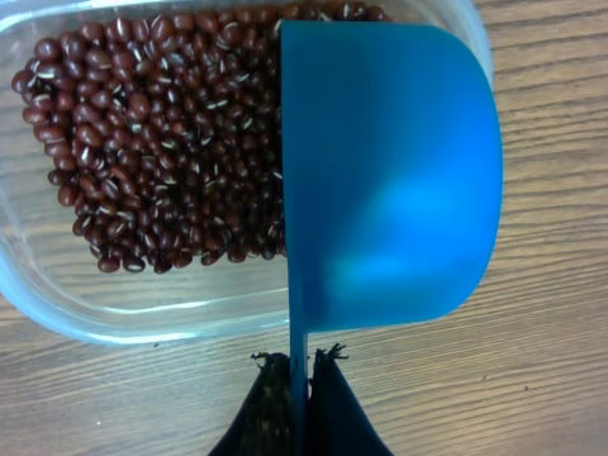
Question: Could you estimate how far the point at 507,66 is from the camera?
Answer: about 7.6 inches

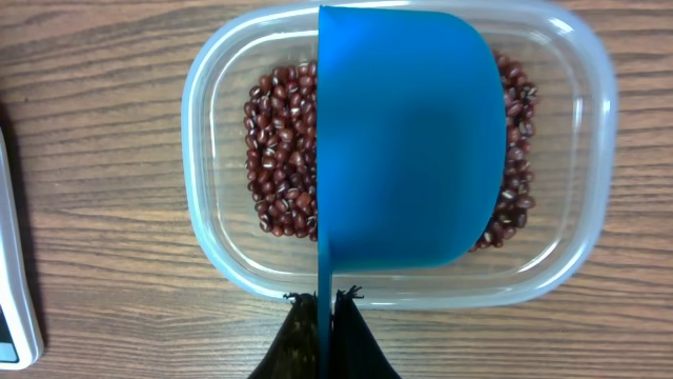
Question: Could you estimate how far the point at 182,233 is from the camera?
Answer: about 8.5 inches

